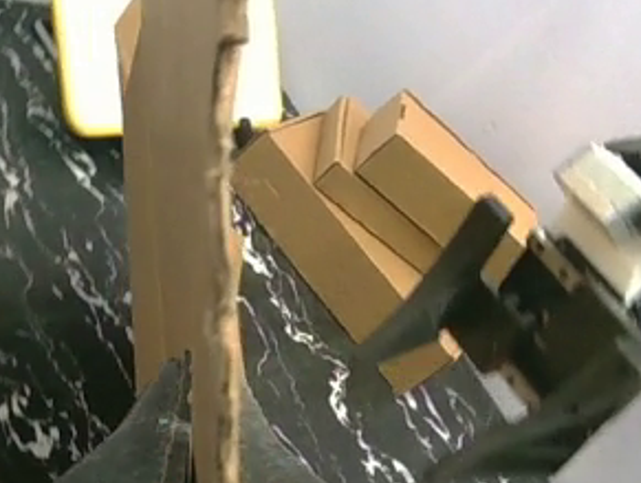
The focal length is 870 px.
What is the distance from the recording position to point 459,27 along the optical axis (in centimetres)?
95.3

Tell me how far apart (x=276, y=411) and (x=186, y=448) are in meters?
0.554

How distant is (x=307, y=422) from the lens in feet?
2.189

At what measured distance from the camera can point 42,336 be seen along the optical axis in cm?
53.0

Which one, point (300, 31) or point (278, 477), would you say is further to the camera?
point (300, 31)

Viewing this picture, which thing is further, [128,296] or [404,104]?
[404,104]

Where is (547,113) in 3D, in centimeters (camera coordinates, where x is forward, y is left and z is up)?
(90.9, -22.5, 12.8)

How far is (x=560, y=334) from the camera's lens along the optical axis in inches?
18.54

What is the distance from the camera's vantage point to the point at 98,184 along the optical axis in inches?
26.01

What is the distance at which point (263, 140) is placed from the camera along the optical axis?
0.776 m

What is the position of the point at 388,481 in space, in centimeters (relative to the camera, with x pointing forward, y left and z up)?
(69.3, -5.3, -19.2)

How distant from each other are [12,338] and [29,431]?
64 millimetres

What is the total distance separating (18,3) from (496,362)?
51.3 cm

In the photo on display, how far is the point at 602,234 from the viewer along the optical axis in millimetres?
448

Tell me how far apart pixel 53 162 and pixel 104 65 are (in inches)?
3.44

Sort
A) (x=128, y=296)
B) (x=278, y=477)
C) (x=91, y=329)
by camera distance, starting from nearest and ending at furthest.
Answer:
(x=278, y=477)
(x=91, y=329)
(x=128, y=296)

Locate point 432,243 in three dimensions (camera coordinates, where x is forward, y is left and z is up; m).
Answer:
(0.790, -0.098, -0.003)

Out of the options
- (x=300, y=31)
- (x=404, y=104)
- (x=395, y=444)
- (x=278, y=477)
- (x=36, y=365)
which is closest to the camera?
(x=278, y=477)

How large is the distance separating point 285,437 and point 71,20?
34.9 cm

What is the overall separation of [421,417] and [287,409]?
173mm

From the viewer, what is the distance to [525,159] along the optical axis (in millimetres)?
924

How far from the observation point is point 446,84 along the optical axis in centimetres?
96.5
